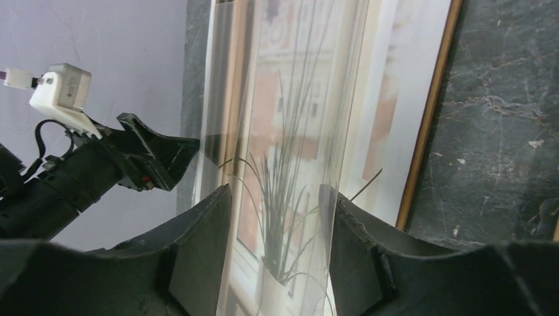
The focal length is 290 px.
What distance separates pixel <295, 301> from the camera?
219 mm
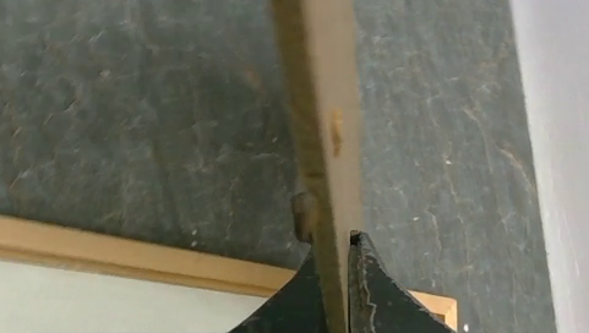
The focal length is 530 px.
What distance separates pixel <112, 211> from the camera?
329 mm
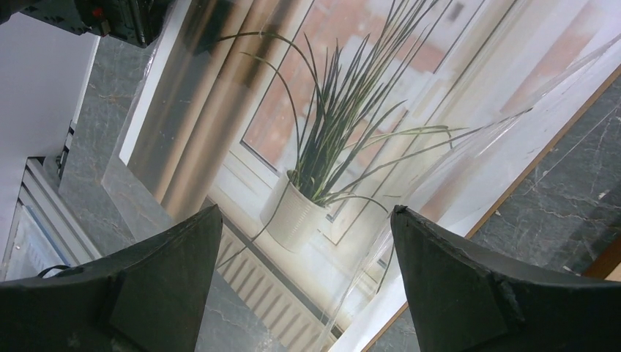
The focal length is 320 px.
What distance separates pixel <509, 109> from the camera?
168 mm
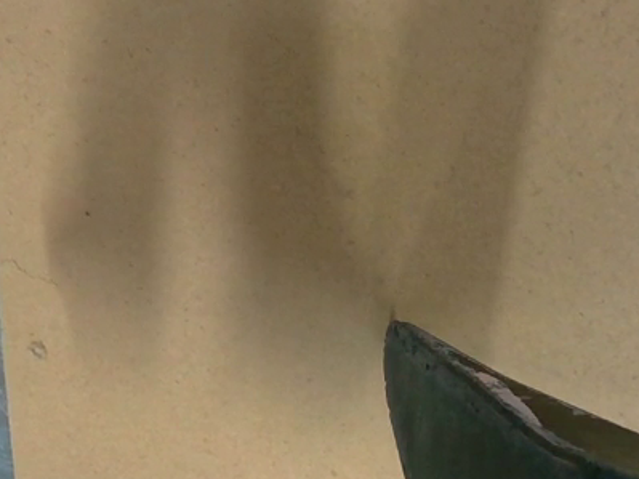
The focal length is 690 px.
What distance separates pixel <176, 257> from the camera?
163 mm
